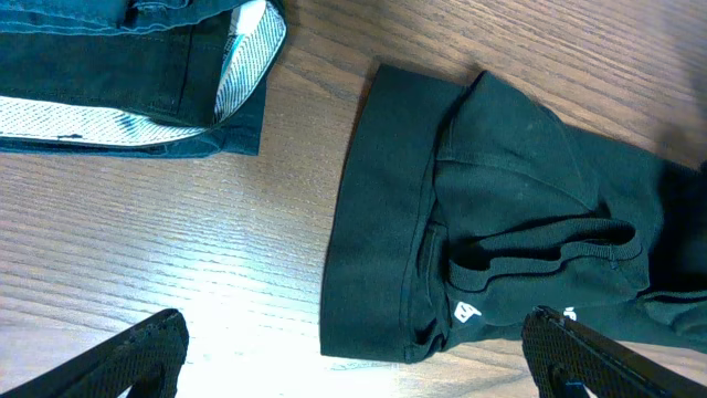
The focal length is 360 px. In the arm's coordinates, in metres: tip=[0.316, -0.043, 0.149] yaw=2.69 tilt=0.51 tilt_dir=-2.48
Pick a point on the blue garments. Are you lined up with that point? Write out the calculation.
Blue garments: at (122, 55)
Going straight down, the gripper lands at: (300, 246)
Error right in the image ≈ -0.088 m
Error up in the image ≈ 0.099 m
Image right, in the arm's axes = (cos(yaw), sin(yaw)) = (cos(2.69), sin(2.69)) = (-0.900, 0.436)
Image up, in the arm's axes = (-sin(yaw), cos(yaw)) = (-0.436, -0.900)
Move = error right × image right + error up × image up = -0.088 × (-0.900, 0.436) + 0.099 × (-0.436, -0.900) = (0.036, -0.127) m
Goal = tip + move = (0.316, -0.043) + (0.036, -0.127) = (0.352, -0.170) m
Distance to move = √(0.036² + (-0.127)²) = 0.132 m
Lined up (within 0.02 m)? 0.132 ≥ 0.02, so no
